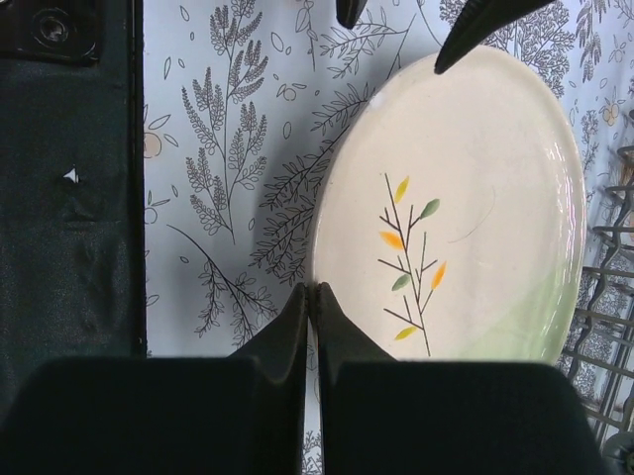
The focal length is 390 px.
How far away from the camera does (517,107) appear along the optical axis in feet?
0.694

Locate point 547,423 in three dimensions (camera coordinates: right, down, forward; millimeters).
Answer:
(18, 14, 31)

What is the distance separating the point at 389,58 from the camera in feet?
0.655

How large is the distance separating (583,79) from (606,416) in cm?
25.1

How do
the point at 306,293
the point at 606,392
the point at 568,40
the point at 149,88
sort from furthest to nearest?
the point at 606,392 → the point at 568,40 → the point at 149,88 → the point at 306,293

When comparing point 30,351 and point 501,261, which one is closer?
point 30,351

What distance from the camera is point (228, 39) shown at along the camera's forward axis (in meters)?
0.169

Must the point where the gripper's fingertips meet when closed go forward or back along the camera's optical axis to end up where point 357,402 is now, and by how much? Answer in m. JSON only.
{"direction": "back", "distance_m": 0.115}

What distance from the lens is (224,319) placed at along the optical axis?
18.0 cm

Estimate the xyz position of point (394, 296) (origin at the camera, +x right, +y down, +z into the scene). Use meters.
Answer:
(0.039, 0.027, 0.194)

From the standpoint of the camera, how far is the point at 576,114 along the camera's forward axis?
0.257 m

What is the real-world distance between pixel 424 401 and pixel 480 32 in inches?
4.26

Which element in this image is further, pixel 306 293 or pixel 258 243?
pixel 258 243

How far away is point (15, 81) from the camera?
14.3 centimetres

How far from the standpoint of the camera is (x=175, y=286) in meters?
0.171

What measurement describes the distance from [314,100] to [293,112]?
0.041 ft

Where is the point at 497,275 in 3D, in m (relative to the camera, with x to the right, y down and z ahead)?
(0.105, 0.020, 0.226)

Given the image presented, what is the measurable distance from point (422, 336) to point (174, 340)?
4.93 inches

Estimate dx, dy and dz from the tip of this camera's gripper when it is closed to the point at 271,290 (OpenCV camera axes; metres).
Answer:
(-0.020, 0.004, 0.038)

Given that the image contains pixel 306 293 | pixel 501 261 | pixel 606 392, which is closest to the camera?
pixel 306 293

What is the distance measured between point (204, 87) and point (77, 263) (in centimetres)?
9.0

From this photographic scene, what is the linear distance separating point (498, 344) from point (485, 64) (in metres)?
0.159

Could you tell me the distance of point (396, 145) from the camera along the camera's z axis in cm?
18.1

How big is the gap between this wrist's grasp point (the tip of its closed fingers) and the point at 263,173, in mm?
64

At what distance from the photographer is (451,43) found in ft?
0.374

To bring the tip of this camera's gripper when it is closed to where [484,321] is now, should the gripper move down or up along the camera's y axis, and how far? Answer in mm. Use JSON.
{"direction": "down", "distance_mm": 28}

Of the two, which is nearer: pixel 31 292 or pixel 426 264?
pixel 31 292
